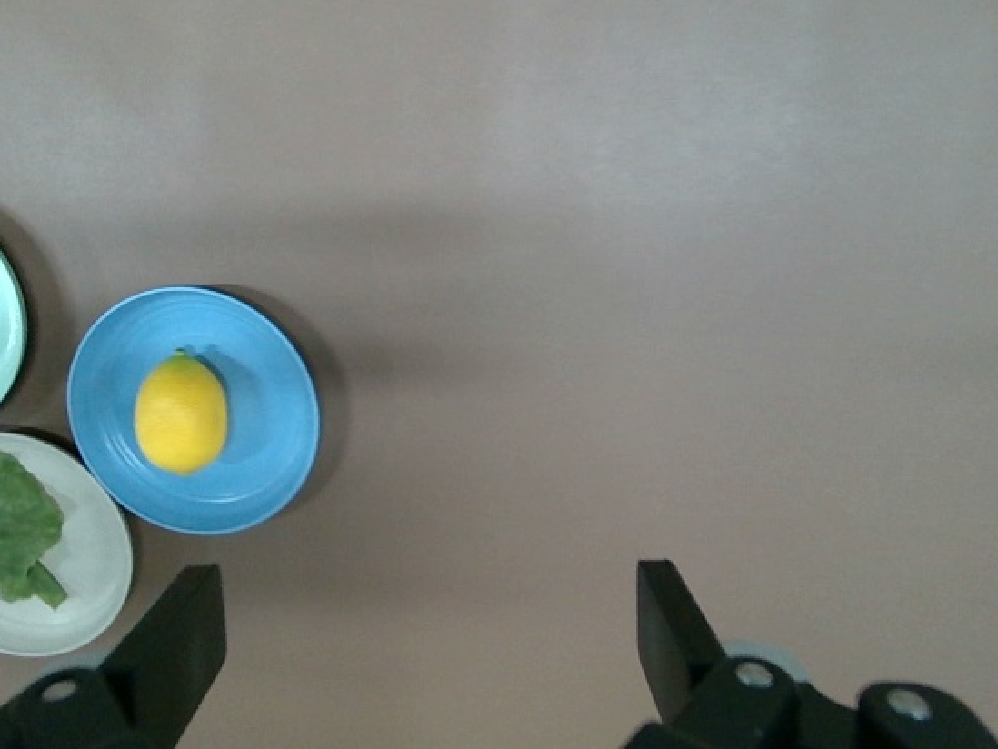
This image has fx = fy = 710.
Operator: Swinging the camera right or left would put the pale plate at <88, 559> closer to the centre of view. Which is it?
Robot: Left.
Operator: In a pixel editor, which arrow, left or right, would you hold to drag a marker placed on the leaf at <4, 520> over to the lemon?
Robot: Right.
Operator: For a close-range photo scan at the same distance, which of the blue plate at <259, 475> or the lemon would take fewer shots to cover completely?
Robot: The lemon.
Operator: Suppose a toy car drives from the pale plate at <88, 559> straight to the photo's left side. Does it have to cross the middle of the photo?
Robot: No.
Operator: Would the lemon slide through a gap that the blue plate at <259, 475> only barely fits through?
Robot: Yes.
